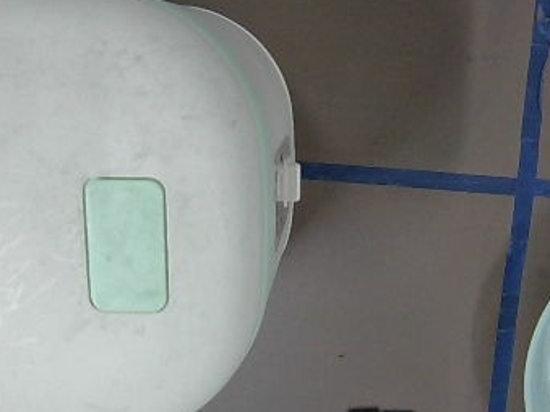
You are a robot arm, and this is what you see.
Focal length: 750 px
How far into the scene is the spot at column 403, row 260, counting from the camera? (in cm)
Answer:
About 42 centimetres from the camera.
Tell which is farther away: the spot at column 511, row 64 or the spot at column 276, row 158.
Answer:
Looks like the spot at column 511, row 64.
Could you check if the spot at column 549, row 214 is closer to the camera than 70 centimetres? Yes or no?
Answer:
yes
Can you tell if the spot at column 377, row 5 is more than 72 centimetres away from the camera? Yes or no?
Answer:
no
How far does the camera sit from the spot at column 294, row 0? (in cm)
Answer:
I'd say 40 centimetres.
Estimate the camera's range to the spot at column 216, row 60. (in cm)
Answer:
25 centimetres from the camera.
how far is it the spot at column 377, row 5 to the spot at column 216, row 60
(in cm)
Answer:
The distance is about 17 centimetres.
